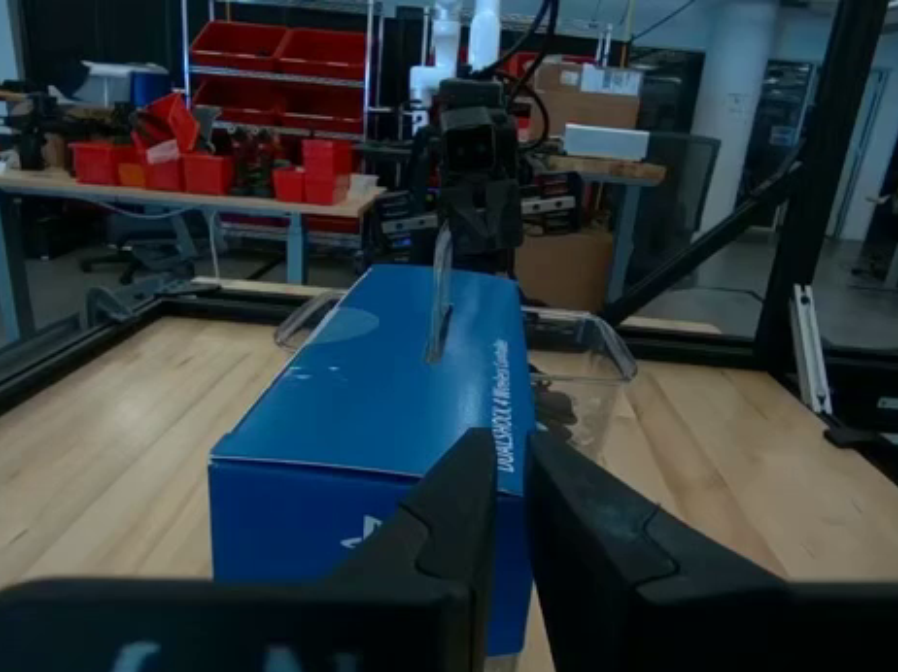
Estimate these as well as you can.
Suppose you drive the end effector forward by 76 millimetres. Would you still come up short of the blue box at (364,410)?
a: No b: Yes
a
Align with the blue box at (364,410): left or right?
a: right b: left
b
